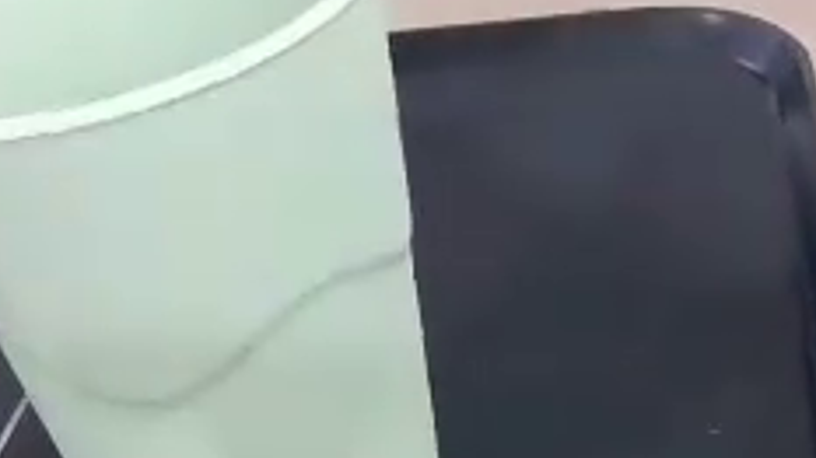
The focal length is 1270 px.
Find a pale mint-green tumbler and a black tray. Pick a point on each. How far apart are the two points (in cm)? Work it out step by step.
Pale mint-green tumbler: pixel (145, 131), depth ≈ 16.3 cm
Black tray: pixel (635, 270), depth ≈ 37.9 cm
Difference across the image ≈ 11.8 cm
Depth difference = 37.9 − 16.3 = 21.6 cm
Total distance = √(difference across the image² + depth difference²) = √(11.8² + 21.6²) = 24.6 cm
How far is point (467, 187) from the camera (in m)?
0.44
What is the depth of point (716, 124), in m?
0.43
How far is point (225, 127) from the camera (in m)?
0.17
